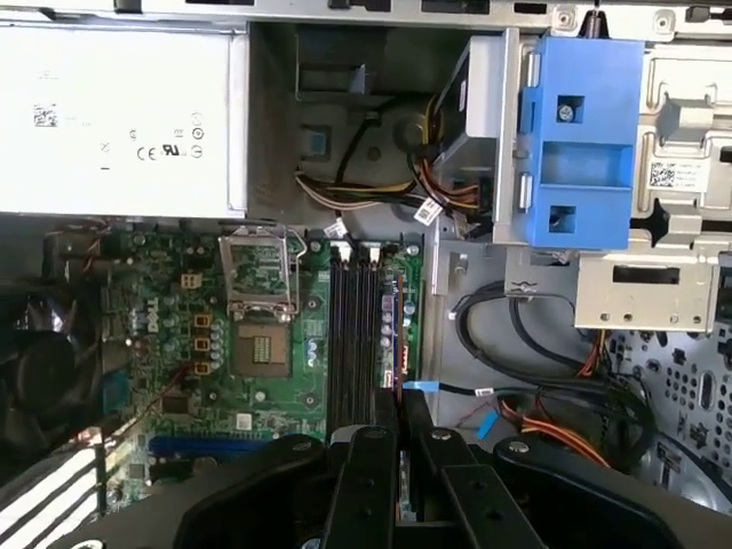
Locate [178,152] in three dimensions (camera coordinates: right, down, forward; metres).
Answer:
(-0.080, -0.054, 0.191)

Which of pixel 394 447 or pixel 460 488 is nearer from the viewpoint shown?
pixel 460 488

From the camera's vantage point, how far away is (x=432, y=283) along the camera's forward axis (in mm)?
348

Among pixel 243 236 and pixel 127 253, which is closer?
pixel 243 236

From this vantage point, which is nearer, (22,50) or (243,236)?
(22,50)

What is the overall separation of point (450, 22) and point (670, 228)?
12.3cm

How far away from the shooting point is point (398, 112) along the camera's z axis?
1.103 ft

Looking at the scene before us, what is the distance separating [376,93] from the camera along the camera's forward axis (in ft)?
1.099

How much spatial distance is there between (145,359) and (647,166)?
1.142 ft

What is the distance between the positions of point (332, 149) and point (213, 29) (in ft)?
0.520

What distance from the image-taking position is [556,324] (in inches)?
14.09

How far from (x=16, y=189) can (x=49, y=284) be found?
7.8 centimetres

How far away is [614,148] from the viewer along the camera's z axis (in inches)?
7.21

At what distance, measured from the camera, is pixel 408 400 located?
15.4cm

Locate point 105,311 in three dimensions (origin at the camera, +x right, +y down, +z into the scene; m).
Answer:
(-0.199, 0.024, 0.342)

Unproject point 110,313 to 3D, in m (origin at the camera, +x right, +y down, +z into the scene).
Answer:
(-0.196, 0.026, 0.343)

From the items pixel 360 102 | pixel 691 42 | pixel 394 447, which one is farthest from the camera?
pixel 360 102

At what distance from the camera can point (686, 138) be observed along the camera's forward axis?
7.29 inches

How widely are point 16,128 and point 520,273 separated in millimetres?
278

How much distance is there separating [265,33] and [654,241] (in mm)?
192

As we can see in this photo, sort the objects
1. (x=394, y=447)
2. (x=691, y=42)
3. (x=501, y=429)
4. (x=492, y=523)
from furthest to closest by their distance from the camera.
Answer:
(x=501, y=429), (x=691, y=42), (x=394, y=447), (x=492, y=523)

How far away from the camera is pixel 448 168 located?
27.5cm

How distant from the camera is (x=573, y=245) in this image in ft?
0.599
